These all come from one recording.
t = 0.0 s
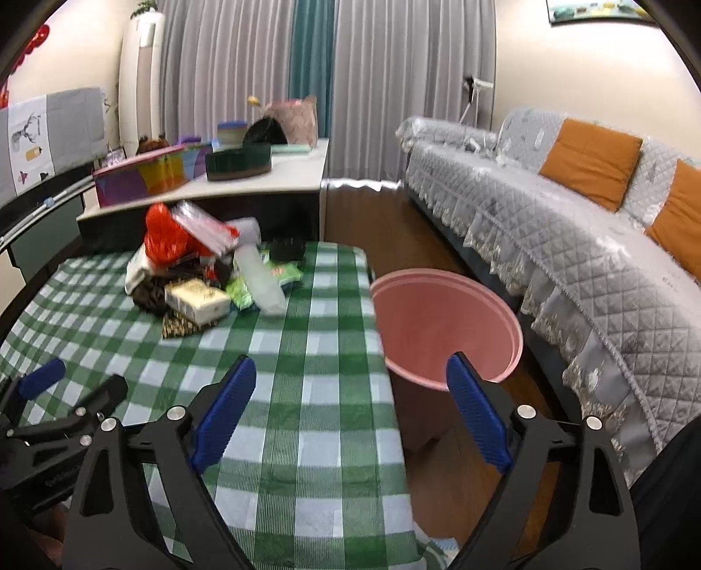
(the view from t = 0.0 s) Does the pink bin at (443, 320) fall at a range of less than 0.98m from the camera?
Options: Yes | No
Yes

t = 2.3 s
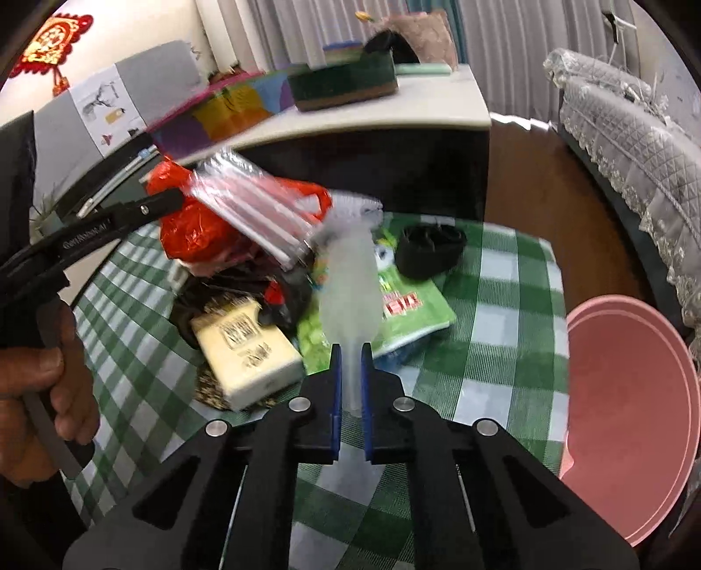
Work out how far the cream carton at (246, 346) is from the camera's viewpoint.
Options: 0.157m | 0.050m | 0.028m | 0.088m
0.157m

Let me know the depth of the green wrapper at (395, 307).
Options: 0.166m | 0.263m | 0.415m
0.166m

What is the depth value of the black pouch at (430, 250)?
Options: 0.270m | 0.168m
0.168m

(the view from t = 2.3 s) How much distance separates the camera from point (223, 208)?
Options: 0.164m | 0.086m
0.164m

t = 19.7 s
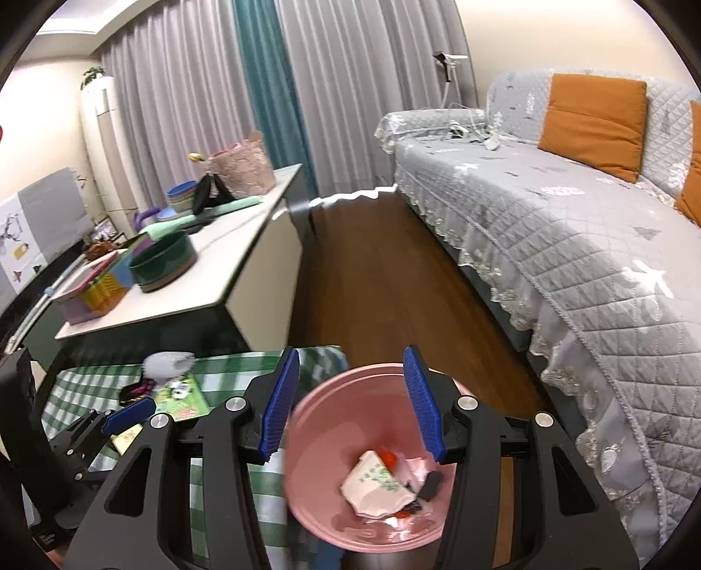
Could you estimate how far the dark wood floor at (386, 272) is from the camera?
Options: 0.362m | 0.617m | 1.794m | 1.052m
1.052m

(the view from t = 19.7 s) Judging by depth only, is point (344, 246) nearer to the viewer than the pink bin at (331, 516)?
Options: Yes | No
No

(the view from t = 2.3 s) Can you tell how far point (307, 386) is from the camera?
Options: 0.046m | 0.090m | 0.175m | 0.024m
0.090m

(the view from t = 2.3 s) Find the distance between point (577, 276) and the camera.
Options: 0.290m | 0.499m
0.499m

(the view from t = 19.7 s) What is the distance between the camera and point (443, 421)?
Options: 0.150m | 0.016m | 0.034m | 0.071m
0.071m

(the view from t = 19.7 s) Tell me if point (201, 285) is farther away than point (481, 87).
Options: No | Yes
No

